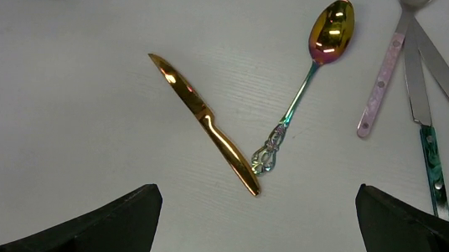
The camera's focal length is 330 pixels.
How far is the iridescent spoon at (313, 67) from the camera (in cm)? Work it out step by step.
True span ≈ 19.9 cm
Opposite edges: (261, 174), (347, 1)
Span in the image = √((347 - 261)² + (174 - 1)²) = 193 px
Depth = focal length × true span / span in the image = 330 × 19.9 / 193 = 34.0 cm
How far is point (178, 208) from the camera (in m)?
0.37
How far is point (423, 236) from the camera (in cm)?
8.7
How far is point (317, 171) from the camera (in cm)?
34.3
